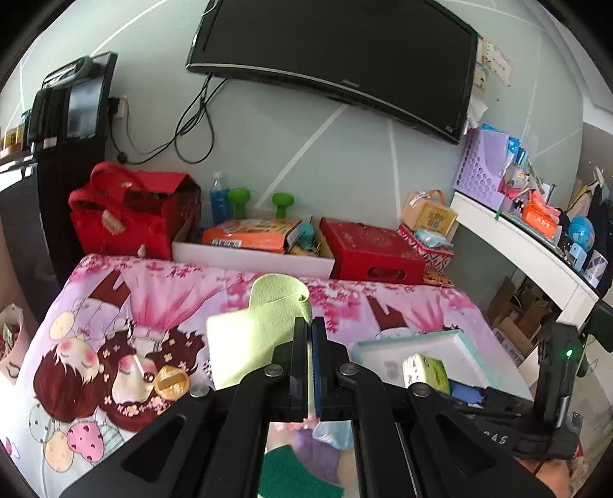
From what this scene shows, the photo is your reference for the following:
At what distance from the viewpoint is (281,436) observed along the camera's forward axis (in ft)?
0.788

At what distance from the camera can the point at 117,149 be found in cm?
55.4

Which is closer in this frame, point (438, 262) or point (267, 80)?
point (267, 80)

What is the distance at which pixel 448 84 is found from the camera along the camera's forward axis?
20.06 inches

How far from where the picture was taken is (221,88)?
0.561 m

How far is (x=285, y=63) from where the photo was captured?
1.451 ft

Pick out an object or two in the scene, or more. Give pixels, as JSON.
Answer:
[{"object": "green cloth", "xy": [264, 326]}, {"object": "cartoon bedsheet", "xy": [95, 306]}]

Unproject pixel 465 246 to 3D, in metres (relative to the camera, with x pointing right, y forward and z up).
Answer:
(0.896, 1.099, 0.097)

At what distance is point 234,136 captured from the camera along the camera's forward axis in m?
0.661

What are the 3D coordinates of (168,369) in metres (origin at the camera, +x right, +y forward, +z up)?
(-0.190, 0.263, -0.147)

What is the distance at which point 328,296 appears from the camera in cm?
52.3

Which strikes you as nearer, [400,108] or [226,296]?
[226,296]

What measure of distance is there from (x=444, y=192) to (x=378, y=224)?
359mm

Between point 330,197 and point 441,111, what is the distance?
0.520 meters

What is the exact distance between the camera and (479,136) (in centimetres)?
66.9

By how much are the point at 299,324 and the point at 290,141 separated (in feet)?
2.417

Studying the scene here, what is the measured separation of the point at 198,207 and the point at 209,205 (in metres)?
0.048

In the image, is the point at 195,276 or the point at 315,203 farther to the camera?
the point at 315,203
